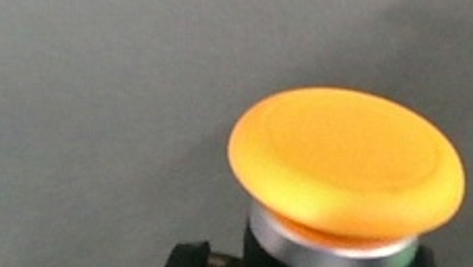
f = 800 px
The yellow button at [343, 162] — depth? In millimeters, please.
Approximately 130 millimeters.
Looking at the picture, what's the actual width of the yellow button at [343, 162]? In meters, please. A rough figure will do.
Approximately 0.04 meters.
